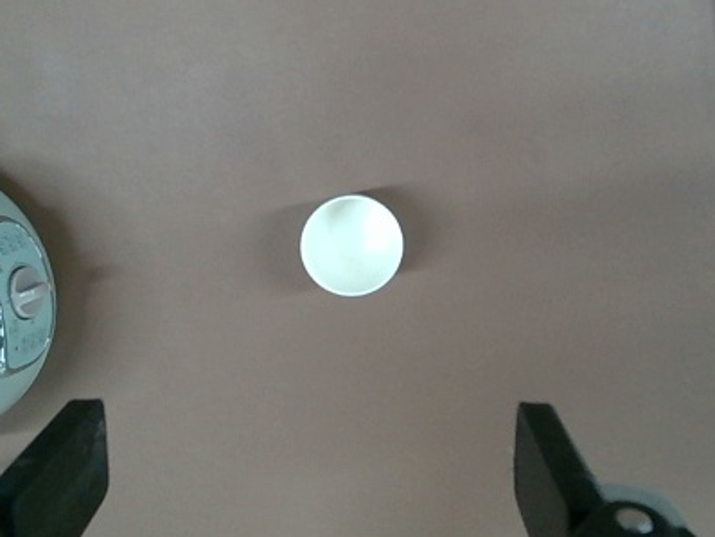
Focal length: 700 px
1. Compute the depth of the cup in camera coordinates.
56.8 centimeters
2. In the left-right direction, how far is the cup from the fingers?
0.7 centimeters to the right
